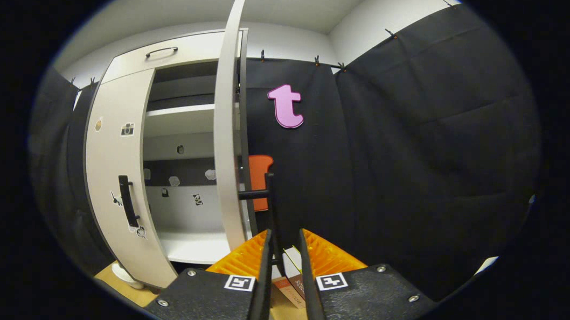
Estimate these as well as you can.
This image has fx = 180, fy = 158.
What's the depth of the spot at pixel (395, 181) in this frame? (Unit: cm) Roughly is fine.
Close to 50 cm.
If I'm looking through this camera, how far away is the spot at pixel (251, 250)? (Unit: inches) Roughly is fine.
4 in or so.
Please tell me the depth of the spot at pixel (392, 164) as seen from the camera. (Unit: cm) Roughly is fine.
51 cm, roughly.
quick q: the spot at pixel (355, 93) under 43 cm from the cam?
no
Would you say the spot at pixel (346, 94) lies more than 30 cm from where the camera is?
yes
